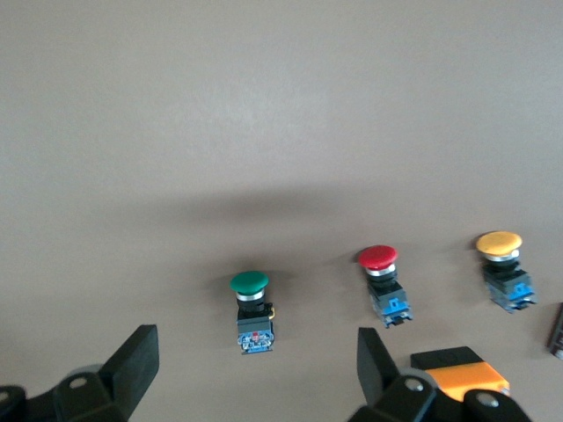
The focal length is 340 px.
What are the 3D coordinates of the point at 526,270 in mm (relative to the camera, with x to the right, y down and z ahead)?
(276, 66, 383)

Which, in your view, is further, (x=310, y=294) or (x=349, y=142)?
(x=310, y=294)

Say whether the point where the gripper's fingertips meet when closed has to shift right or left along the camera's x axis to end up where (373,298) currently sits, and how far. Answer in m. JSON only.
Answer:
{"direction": "right", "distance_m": 0.106}

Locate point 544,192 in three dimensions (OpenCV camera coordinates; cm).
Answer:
(28.4, -2.1, 36.8)

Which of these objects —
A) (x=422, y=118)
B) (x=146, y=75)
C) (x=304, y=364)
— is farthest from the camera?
(x=304, y=364)

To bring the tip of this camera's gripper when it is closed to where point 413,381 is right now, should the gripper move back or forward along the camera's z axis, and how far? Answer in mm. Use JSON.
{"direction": "back", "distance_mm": 58}

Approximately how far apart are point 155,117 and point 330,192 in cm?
18.9

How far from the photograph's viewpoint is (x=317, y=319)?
37.7 centimetres

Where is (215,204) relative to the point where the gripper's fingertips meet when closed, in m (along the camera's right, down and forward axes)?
(-0.058, -0.068, 0.184)

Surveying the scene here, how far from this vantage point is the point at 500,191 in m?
0.364

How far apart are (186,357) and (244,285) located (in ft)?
0.384

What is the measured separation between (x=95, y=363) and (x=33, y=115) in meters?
0.264

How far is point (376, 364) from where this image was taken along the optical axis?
0.384ft

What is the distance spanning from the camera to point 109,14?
0.312 meters

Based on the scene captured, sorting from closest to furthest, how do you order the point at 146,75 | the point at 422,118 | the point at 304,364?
the point at 146,75 < the point at 422,118 < the point at 304,364

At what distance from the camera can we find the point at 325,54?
1.082ft

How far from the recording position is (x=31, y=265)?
1.138ft

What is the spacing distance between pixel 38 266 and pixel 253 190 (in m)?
0.236

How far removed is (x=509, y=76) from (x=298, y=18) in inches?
8.77

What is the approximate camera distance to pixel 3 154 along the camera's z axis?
327mm

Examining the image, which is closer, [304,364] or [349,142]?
[349,142]

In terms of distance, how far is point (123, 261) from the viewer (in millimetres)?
352

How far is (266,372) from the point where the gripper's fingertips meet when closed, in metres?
0.252

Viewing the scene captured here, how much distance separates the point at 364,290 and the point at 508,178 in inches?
7.74

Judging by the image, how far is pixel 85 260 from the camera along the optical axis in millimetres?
349

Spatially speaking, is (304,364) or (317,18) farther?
(304,364)

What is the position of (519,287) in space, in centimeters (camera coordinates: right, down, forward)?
(24.2, 7.7, 34.7)
